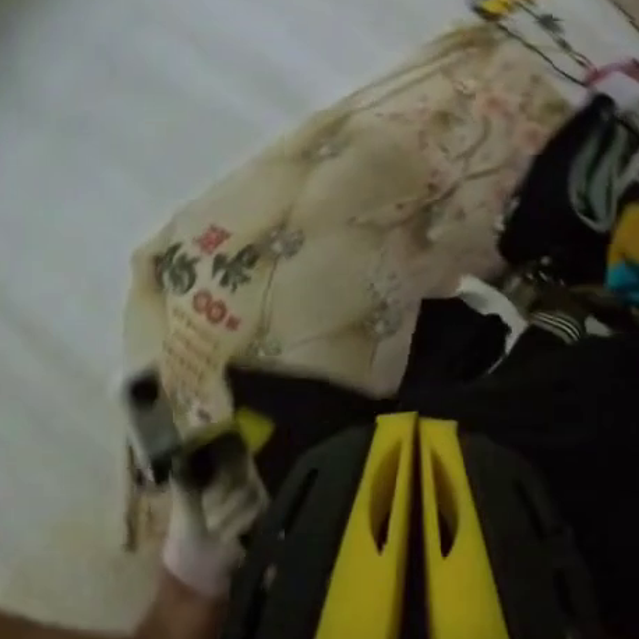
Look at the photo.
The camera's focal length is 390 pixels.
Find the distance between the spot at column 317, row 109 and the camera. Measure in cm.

103.9 centimetres

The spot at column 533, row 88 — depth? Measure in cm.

87.7 centimetres

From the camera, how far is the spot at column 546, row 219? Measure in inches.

21.8 inches

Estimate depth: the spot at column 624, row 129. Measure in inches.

17.2 inches

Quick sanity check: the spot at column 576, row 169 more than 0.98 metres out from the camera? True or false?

false

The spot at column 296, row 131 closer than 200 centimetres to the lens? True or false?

true

